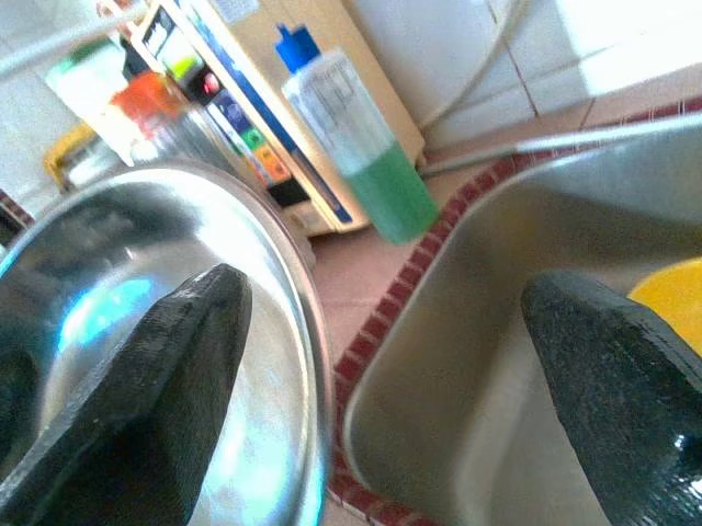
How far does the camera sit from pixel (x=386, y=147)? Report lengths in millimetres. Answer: Roughly 360 millimetres.
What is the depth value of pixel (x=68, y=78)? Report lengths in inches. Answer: Maybe 21.2 inches.
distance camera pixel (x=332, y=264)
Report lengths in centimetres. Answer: Approximately 44.9 centimetres.
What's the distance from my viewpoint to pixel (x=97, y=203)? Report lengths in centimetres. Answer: Its depth is about 16.8 centimetres.
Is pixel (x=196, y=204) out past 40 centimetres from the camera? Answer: no
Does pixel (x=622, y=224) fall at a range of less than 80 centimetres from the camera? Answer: yes
